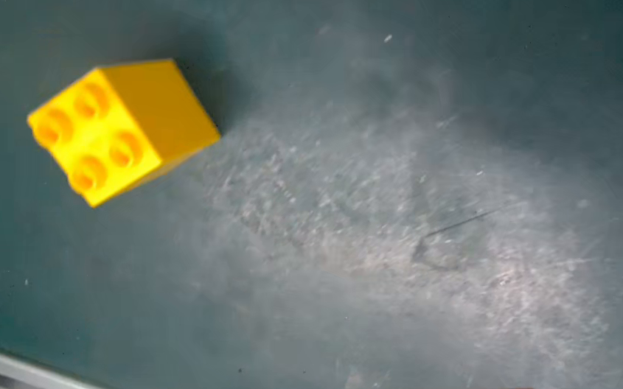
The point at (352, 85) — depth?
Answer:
19.5 centimetres.
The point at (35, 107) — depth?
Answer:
24.0 centimetres.
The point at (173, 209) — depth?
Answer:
23.5 centimetres.
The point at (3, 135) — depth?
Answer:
24.9 centimetres.
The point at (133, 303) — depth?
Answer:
25.5 centimetres.
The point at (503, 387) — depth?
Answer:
20.8 centimetres.
